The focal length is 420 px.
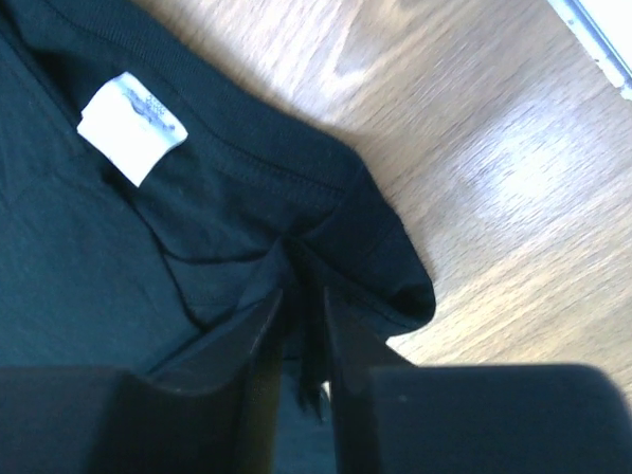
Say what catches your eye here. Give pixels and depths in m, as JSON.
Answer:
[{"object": "white neck label", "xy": [129, 127], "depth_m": 0.148}]

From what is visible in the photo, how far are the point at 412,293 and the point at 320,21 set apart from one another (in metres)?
0.097

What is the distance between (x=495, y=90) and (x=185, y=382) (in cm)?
11.9

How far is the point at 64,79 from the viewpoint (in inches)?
5.85

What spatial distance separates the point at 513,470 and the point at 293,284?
12.6 centimetres

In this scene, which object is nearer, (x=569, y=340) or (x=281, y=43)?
(x=281, y=43)

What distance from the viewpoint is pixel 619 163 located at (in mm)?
130

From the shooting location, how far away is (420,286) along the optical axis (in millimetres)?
154

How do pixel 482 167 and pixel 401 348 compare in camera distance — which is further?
pixel 401 348

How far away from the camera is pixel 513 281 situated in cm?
15.4

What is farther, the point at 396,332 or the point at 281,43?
the point at 396,332

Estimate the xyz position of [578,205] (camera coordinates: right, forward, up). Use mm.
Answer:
(88, 138, 10)

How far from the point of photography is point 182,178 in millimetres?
152

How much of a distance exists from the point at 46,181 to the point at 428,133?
0.147 meters

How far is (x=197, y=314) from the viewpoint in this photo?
0.597 ft

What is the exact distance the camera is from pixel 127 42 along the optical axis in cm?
13.5

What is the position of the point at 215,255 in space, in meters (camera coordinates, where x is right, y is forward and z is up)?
(-0.039, 0.164, -0.007)

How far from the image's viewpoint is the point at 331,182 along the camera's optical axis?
141mm
